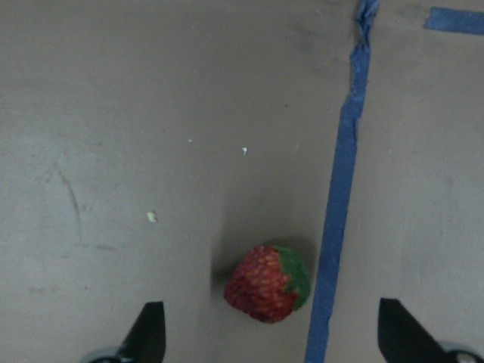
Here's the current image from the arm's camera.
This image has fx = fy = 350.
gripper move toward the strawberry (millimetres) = left: 1, then up: 16, then back: 9
